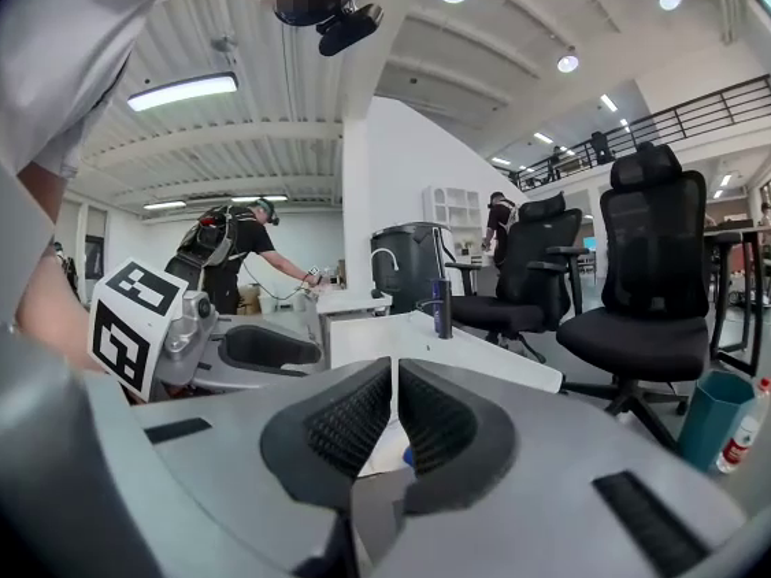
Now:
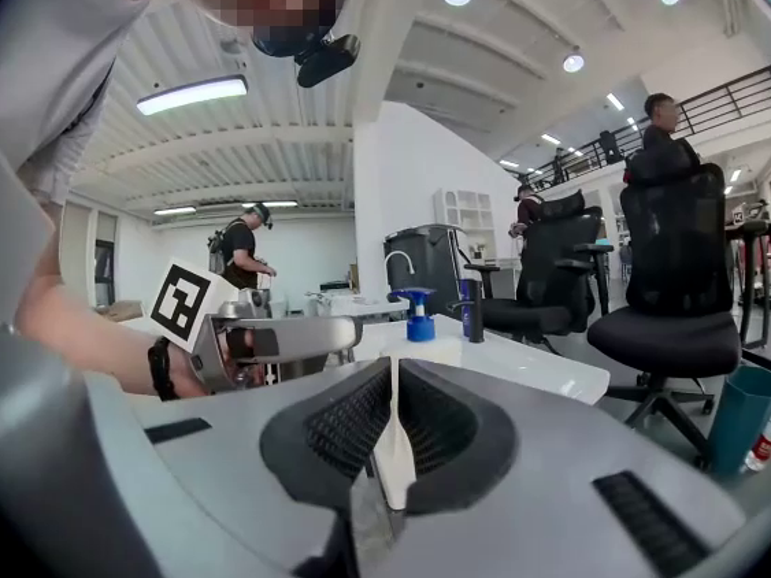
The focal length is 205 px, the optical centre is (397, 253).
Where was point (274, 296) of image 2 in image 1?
[264, 291]
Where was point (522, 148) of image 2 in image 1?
[514, 146]
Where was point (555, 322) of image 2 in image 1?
[526, 321]
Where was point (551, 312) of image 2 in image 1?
[522, 311]
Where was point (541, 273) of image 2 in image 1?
[519, 272]
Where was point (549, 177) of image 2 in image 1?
[541, 175]
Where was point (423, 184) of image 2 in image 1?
[412, 181]
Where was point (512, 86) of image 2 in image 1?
[506, 85]
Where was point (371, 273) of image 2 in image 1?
[358, 269]
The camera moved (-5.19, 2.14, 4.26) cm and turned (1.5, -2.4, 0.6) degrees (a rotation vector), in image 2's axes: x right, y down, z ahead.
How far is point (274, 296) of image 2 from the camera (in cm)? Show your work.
In image 1: (264, 291)
Lens distortion: too large to triangulate
Depth ≈ 447.3 cm
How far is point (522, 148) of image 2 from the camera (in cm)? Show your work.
In image 1: (514, 146)
Lens distortion: too large to triangulate
Depth ≈ 643.2 cm
